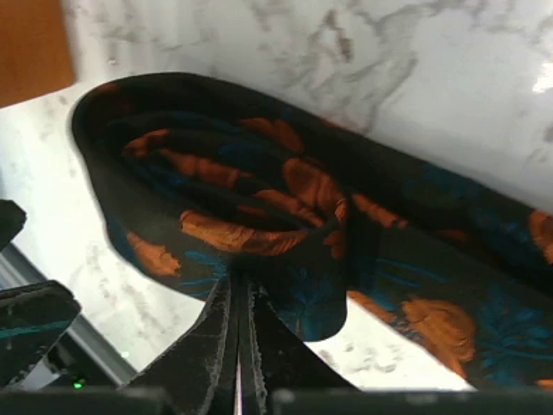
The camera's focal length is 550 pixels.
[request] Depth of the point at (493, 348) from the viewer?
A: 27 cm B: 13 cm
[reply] B
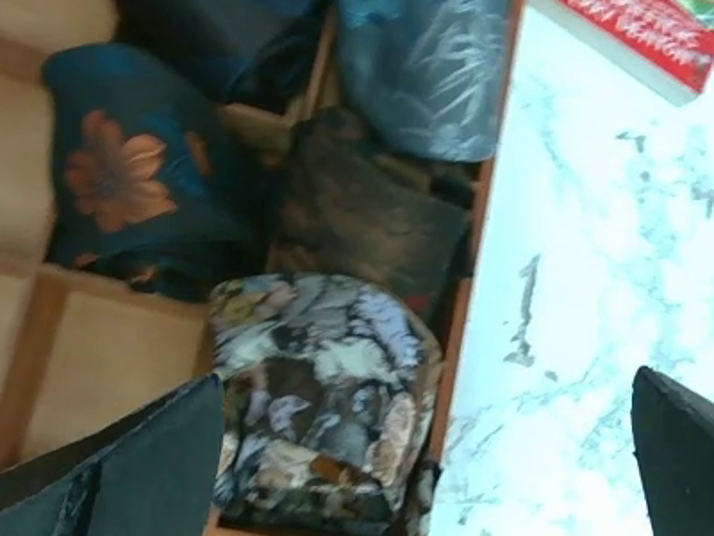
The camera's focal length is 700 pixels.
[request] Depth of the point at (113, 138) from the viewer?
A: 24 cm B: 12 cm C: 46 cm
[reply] A
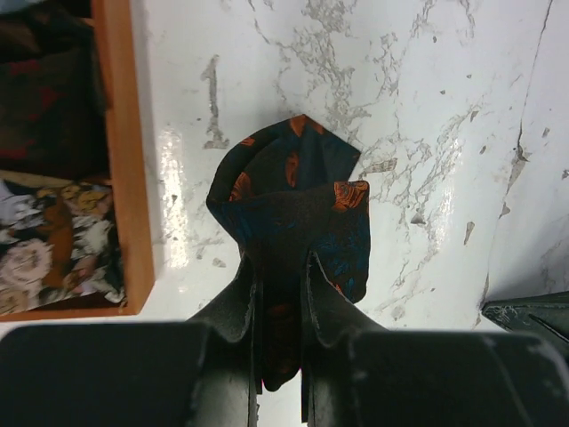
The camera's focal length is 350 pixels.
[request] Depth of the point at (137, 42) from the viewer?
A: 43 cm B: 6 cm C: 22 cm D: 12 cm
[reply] C
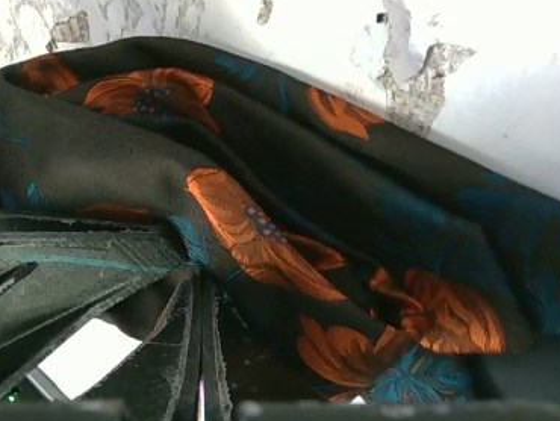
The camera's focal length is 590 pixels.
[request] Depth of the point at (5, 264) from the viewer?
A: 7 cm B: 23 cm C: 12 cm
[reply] C
